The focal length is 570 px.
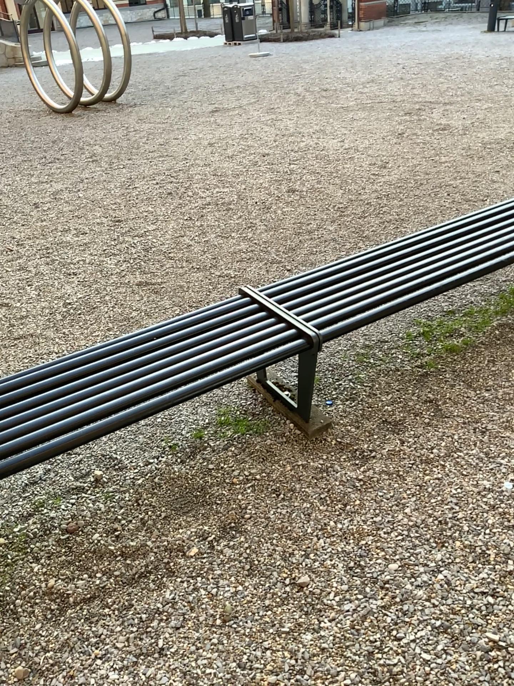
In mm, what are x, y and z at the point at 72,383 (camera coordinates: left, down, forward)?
(631, 164, 1942)

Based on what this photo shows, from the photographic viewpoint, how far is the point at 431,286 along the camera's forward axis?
2.40m

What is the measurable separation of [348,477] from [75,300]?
88.1 inches

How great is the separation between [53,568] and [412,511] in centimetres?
120

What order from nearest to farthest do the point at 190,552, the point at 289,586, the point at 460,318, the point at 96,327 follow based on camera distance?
the point at 289,586 → the point at 190,552 → the point at 460,318 → the point at 96,327

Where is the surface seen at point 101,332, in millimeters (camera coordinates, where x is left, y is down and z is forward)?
(887, -19, 3252)

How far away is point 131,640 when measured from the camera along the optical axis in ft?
5.26

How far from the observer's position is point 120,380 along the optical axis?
1.92 metres

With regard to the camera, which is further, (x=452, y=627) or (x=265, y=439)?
(x=265, y=439)

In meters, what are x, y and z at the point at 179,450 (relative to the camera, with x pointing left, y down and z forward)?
(0.31, 0.47, 2.31)

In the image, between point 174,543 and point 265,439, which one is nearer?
point 174,543

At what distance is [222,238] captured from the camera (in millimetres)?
4277

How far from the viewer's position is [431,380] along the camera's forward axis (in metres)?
2.57

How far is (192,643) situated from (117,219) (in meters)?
3.84

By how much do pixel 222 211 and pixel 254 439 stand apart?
2.85m

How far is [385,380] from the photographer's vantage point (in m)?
2.61

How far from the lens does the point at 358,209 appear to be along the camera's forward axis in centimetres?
456

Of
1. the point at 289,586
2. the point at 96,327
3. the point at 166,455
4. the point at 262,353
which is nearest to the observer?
the point at 289,586

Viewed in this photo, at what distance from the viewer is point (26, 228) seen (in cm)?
480

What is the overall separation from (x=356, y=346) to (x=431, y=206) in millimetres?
2105

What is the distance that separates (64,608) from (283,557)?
0.69 m

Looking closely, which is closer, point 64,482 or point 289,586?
point 289,586

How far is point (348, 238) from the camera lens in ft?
13.6
